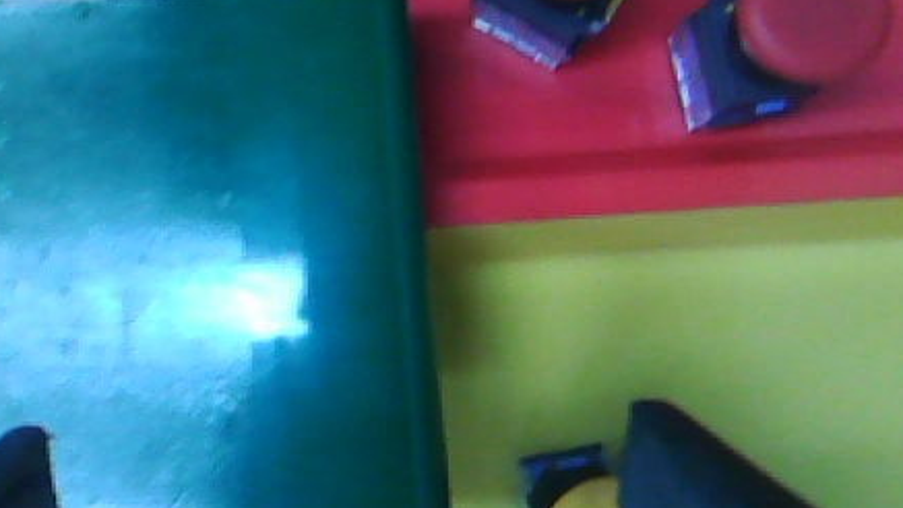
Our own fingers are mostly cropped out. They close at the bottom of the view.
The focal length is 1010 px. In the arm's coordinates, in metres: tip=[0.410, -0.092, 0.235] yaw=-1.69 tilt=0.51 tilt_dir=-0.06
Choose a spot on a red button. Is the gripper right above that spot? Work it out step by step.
Red button: pixel (813, 3)
Going straight down, the gripper lands at: (373, 424)
Gap right in the picture: about 0.115 m
Gap up in the picture: about 0.104 m
Picture right, in the arm's axes = (cos(yaw), sin(yaw)) = (cos(-1.69), sin(-1.69)) = (-0.119, -0.993)
Picture up, in the arm's axes = (-sin(yaw), cos(yaw)) = (0.993, -0.119)
Move = gap right * picture right + gap up * picture up = 0.115 * (-0.119, -0.993) + 0.104 * (0.993, -0.119) = (0.090, -0.127) m
New position = tip + move = (0.410, -0.092) + (0.090, -0.127) = (0.500, -0.219) m
Distance to move = sqrt(0.090^2 + (-0.127)^2) = 0.156 m
Lined up (within 0.02 m)? 0.156 >= 0.02, so no
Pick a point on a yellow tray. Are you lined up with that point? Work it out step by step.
Yellow tray: pixel (825, 333)
Going straight down, the gripper lands at: (373, 424)
Gap right in the picture: about 0.145 m
Gap up in the picture: about 0.022 m
Picture right, in the arm's axes = (cos(yaw), sin(yaw)) = (cos(-1.69), sin(-1.69)) = (-0.119, -0.993)
Picture up, in the arm's axes = (-sin(yaw), cos(yaw)) = (0.993, -0.119)
Move = gap right * picture right + gap up * picture up = 0.145 * (-0.119, -0.993) + 0.022 * (0.993, -0.119) = (0.005, -0.147) m
New position = tip + move = (0.410, -0.092) + (0.005, -0.147) = (0.415, -0.239) m
Distance to move = sqrt(0.005^2 + (-0.147)^2) = 0.147 m
Lined up (within 0.02 m)? 0.147 >= 0.02, so no
